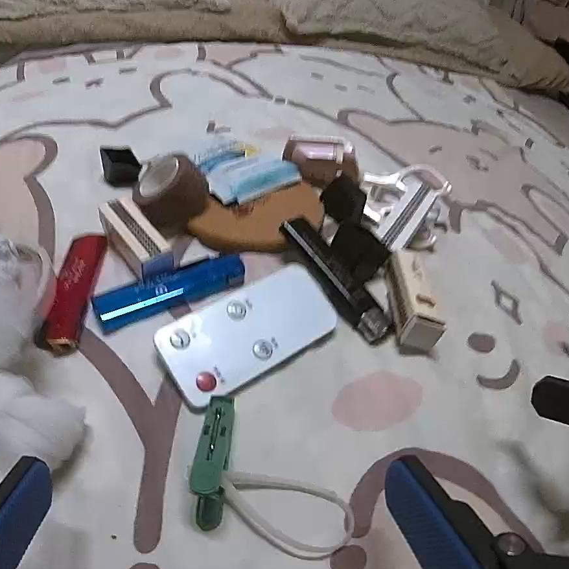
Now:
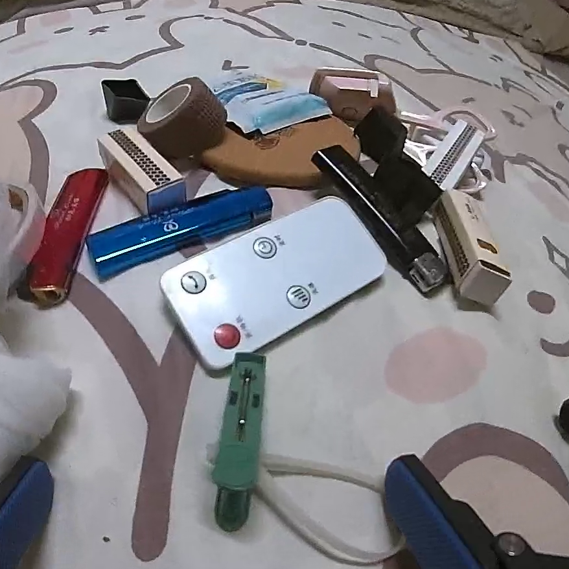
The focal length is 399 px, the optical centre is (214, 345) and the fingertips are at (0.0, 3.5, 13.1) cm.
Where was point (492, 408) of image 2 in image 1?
[426, 435]
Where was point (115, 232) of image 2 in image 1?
[115, 294]
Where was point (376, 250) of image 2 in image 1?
[329, 308]
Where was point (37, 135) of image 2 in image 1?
[42, 193]
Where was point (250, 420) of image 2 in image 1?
[218, 446]
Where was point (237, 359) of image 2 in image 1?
[212, 400]
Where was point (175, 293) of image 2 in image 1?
[165, 348]
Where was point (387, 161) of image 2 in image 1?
[344, 228]
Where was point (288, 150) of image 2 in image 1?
[261, 218]
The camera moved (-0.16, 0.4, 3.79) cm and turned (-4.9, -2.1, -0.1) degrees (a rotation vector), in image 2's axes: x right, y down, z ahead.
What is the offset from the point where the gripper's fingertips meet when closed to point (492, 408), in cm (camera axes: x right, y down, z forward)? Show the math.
Same point in image 1: (426, 435)
Lens distortion: too large to triangulate
Estimated depth ≈ 12.0 cm
Right of the camera ≈ 10.2 cm
Down from the camera ≈ 2.3 cm
From the fingertips = (right, down, depth) − fingertips = (10.2, 2.3, 12.0) − (0.0, 3.5, 13.1) = (10.2, -1.2, -1.1) cm
Between the fingers? no
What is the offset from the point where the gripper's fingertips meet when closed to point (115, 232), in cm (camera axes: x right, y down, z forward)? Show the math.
Same point in image 1: (115, 294)
Lens distortion: too large to triangulate
Estimated depth ≈ 15.4 cm
Right of the camera ≈ -4.0 cm
Down from the camera ≈ -4.6 cm
From the fingertips = (right, down, depth) − fingertips = (-4.0, -4.6, 15.4) − (0.0, 3.5, 13.1) = (-4.0, -8.1, 2.3) cm
Between the fingers? no
